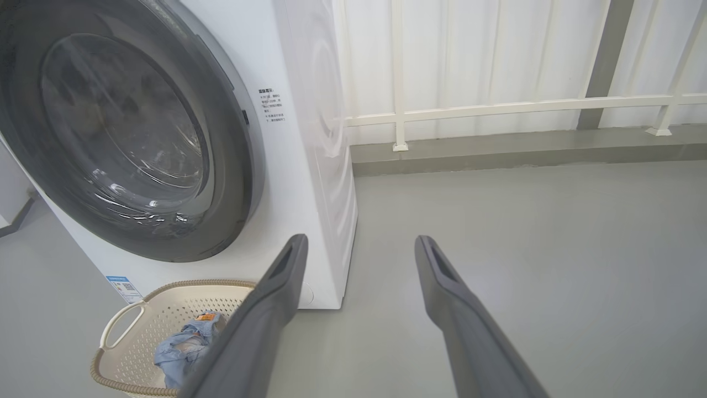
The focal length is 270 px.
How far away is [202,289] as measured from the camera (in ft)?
1.943

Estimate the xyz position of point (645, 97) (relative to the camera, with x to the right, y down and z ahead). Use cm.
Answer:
(116.9, -40.3, 102.1)

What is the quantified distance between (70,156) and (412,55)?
1110 mm

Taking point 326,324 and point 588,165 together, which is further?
point 588,165

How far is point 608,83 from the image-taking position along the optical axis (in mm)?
1039

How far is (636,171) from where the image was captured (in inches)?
37.27

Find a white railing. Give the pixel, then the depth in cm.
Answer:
(495,109), 113.8 cm

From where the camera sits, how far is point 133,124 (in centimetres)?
48.2

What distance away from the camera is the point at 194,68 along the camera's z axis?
0.331 m

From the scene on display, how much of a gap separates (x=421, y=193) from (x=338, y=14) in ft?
2.483

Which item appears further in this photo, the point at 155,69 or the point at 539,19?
the point at 539,19

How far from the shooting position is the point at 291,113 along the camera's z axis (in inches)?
15.44

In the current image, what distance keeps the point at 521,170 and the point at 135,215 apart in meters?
1.247

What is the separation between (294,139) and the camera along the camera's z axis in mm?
413

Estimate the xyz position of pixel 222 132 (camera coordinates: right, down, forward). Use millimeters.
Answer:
(-177, -90, 373)

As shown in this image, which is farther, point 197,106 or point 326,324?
point 326,324

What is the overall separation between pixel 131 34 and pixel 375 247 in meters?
0.689

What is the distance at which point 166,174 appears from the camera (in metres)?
0.534
